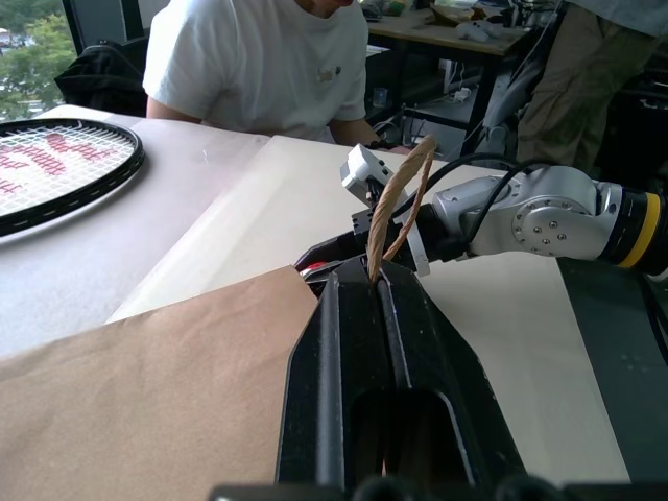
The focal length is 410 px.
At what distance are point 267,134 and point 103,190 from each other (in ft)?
1.34

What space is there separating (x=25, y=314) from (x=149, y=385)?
0.16 metres

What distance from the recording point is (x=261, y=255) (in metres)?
0.40

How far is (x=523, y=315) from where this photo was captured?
0.35 m

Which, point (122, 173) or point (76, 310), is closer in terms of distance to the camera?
point (76, 310)

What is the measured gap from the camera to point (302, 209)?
1.551 feet

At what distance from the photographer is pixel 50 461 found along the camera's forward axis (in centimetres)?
19.4

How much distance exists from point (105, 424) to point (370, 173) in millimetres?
222

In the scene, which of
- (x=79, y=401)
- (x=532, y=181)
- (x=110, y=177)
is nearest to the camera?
(x=79, y=401)

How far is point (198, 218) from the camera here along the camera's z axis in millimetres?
443

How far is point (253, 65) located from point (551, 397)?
2.219 ft

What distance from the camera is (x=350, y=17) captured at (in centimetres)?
81.6

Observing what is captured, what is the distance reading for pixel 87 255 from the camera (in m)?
0.38

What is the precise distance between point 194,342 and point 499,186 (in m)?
0.24

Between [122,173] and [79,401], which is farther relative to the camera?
[122,173]

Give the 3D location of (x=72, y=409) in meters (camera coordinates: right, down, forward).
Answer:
(-0.138, 0.083, 0.216)

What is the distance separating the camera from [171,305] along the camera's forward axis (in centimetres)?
31.7

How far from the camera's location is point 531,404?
28.6cm

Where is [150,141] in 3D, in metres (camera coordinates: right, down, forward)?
(-0.262, -0.159, 0.590)

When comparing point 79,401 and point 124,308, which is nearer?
point 79,401

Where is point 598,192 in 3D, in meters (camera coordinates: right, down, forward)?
(0.191, -0.043, 0.296)

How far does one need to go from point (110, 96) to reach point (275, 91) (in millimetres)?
301

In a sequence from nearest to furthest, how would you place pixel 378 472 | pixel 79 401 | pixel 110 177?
pixel 378 472 → pixel 79 401 → pixel 110 177
